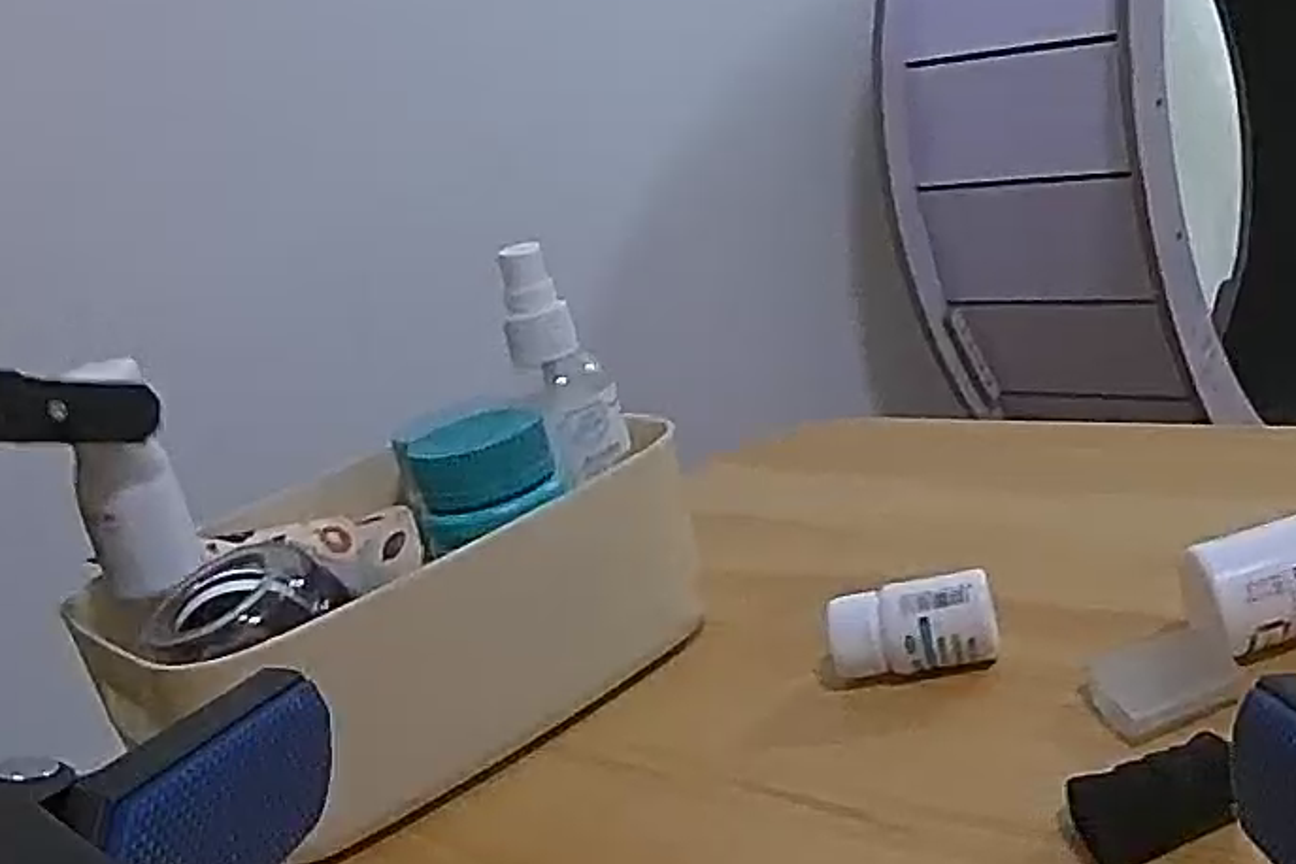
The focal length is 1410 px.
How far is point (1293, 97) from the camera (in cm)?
177.0
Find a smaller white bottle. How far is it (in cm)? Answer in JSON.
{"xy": [576, 393], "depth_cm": 45.6}
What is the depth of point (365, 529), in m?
0.483
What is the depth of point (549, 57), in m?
1.179
